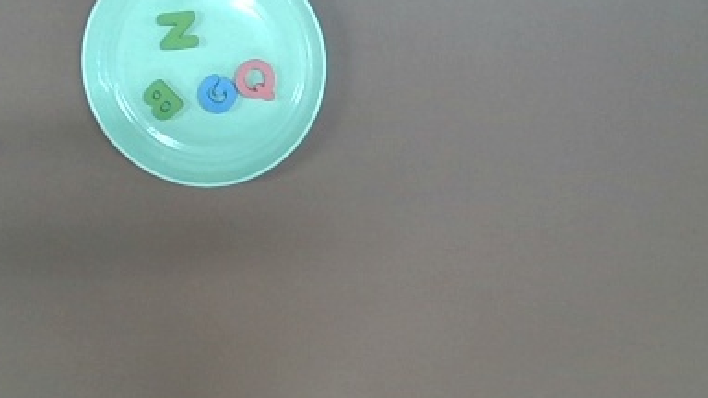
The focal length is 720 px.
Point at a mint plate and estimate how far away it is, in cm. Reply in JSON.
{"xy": [120, 120], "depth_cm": 59.6}
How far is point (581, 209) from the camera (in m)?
0.624
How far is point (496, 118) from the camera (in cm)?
60.8
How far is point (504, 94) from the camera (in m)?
0.603
